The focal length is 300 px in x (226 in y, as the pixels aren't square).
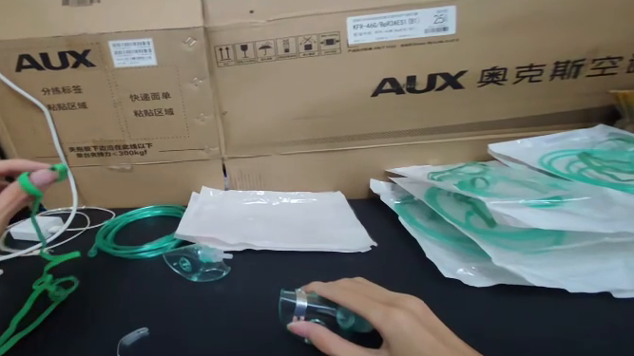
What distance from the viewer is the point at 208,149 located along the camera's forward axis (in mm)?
465

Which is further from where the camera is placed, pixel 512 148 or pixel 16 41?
pixel 512 148

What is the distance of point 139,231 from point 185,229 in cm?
10.0

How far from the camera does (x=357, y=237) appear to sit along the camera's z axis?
0.432m

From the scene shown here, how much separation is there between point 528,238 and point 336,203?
0.729 ft

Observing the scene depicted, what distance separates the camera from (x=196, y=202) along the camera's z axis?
471mm

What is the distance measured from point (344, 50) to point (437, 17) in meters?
0.130

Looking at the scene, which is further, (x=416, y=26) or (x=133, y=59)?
(x=416, y=26)

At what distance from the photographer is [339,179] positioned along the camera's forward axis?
0.552 m

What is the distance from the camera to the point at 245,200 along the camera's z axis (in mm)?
502

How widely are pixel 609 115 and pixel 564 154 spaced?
0.449ft

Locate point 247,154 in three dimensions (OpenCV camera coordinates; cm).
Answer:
(-11.5, -5.1, 48.3)

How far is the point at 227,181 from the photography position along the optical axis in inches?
20.05

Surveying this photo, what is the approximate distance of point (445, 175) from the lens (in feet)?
1.586

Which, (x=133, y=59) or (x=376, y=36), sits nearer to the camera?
(x=133, y=59)

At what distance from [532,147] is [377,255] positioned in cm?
32.6

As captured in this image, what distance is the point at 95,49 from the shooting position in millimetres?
341

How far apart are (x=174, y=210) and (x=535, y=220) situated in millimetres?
431

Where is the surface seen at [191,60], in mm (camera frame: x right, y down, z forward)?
(-179, -227, 386)

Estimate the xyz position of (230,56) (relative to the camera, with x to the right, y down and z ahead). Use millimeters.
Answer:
(-123, -235, 403)

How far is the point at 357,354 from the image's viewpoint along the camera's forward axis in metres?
0.241
